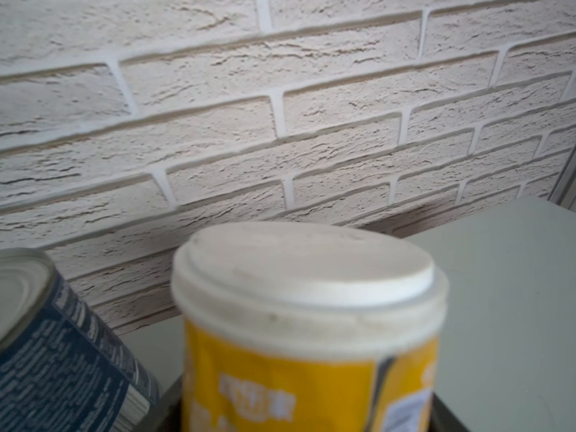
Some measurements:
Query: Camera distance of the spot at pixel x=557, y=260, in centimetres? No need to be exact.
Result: About 20cm
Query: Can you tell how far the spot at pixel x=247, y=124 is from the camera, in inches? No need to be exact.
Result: About 11in
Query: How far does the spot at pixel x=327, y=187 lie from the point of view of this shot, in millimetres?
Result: About 339mm
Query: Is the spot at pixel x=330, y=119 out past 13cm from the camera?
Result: Yes
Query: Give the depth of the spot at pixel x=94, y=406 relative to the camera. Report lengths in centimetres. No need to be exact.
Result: About 11cm
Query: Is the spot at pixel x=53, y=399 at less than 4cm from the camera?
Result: No
